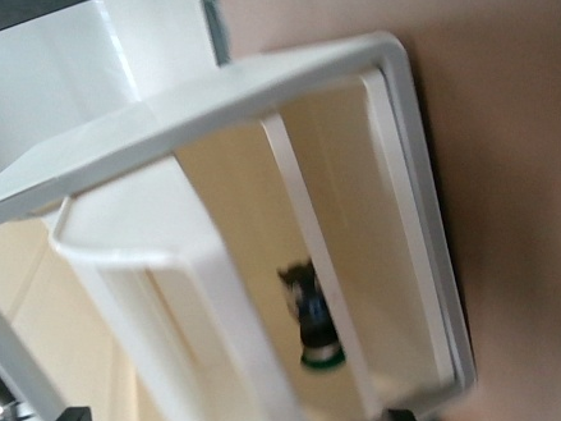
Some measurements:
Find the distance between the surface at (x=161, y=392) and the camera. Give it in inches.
13
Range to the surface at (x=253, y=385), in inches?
6
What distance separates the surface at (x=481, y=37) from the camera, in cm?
24
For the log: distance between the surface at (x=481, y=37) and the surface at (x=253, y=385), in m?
0.19
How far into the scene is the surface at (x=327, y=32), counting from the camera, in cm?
41
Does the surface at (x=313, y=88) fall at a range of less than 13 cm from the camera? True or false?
False
